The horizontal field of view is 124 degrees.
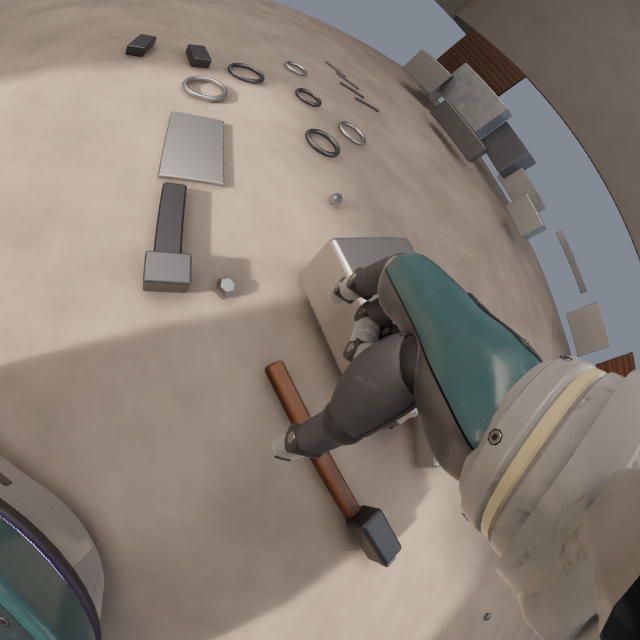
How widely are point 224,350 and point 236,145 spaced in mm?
460

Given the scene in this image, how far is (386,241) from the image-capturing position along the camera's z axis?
52.2 cm

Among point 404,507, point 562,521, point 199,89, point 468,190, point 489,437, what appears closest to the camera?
point 562,521

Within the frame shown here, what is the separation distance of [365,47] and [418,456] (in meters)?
2.987

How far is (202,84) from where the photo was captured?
570mm

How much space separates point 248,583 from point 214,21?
1.759m

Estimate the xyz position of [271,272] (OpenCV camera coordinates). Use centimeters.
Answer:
(-8.5, -8.3, 50.7)

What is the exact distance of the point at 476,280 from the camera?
3.328ft

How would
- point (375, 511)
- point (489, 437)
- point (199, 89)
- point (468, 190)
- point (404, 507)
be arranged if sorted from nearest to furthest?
point (489, 437) < point (375, 511) < point (404, 507) < point (199, 89) < point (468, 190)

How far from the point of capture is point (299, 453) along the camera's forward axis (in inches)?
5.54

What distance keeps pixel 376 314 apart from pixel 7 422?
1.471 feet

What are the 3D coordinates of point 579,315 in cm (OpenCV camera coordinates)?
(184.1, -3.2, 152.6)

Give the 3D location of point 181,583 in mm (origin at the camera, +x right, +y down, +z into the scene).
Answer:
(-188, 357, 255)

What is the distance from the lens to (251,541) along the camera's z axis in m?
0.333

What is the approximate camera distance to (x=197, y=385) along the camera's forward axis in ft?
1.237

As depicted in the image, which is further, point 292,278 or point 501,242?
point 501,242

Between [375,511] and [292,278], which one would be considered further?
[292,278]

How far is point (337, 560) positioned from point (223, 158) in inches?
30.84

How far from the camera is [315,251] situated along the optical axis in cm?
58.3

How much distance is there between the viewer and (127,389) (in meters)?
0.320

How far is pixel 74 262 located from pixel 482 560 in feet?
3.912

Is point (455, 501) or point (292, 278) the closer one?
point (292, 278)

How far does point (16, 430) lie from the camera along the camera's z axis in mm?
209
